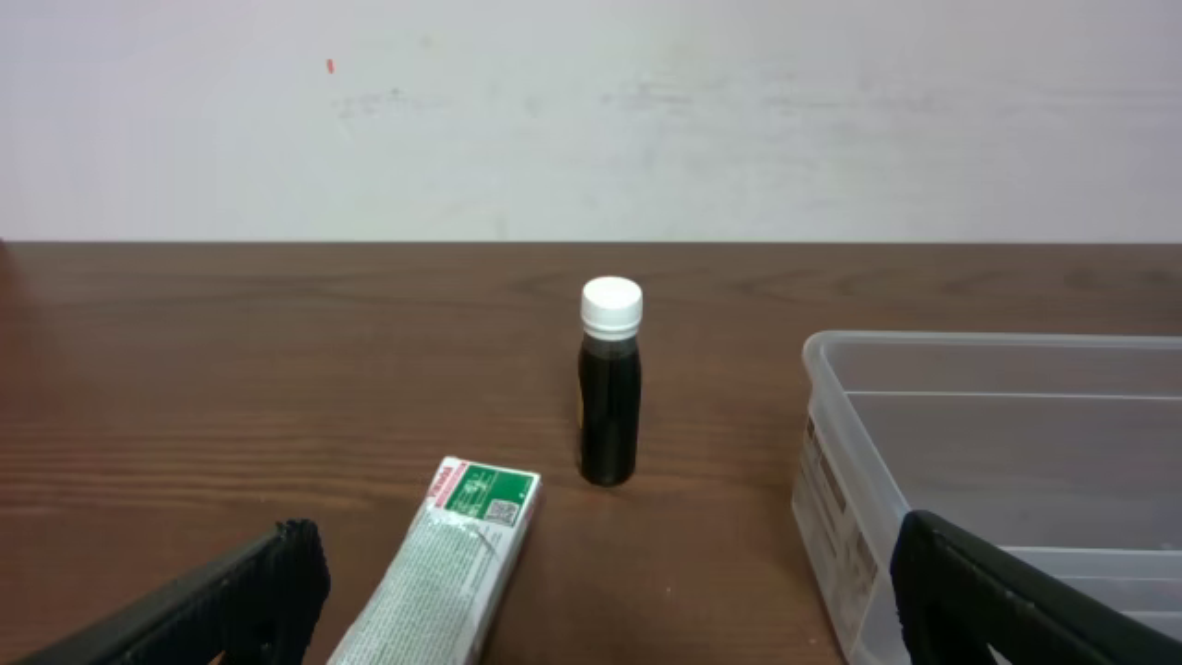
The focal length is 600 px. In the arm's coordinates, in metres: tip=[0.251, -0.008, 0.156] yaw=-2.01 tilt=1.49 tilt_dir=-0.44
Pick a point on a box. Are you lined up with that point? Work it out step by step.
Box: pixel (420, 627)
Where the gripper would land, going straight down: below the picture
Gap right in the picture: about -0.061 m
Gap up in the picture: about 0.075 m
Picture right, in the arm's axes = (cos(yaw), sin(yaw)) = (cos(-2.01), sin(-2.01)) = (-0.425, -0.905)
Picture up, in the arm's axes = (-sin(yaw), cos(yaw)) = (0.905, -0.425)
Move = gap right * picture right + gap up * picture up = -0.061 * (-0.425, -0.905) + 0.075 * (0.905, -0.425) = (0.094, 0.023) m
Goal = tip + move = (0.251, -0.008) + (0.094, 0.023) = (0.345, 0.015) m
Distance to move = sqrt(0.094^2 + 0.023^2) = 0.097 m
Lined up (within 0.02 m)? 0.097 >= 0.02, so no
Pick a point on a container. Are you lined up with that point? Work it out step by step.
Container: pixel (1003, 431)
Where the gripper would land, going straight down: below the picture
Gap right in the picture: about 0.213 m
Gap up in the picture: about 0.171 m
Picture right, in the arm's axes = (cos(yaw), sin(yaw)) = (cos(-2.01), sin(-2.01)) = (-0.425, -0.905)
Picture up, in the arm's axes = (-sin(yaw), cos(yaw)) = (0.905, -0.425)
Move = gap right * picture right + gap up * picture up = 0.213 * (-0.425, -0.905) + 0.171 * (0.905, -0.425) = (0.064, -0.265) m
Goal = tip + move = (0.251, -0.008) + (0.064, -0.265) = (0.315, -0.273) m
Distance to move = sqrt(0.064^2 + (-0.265)^2) = 0.273 m
Lined up (within 0.02 m)? 0.273 >= 0.02, so no
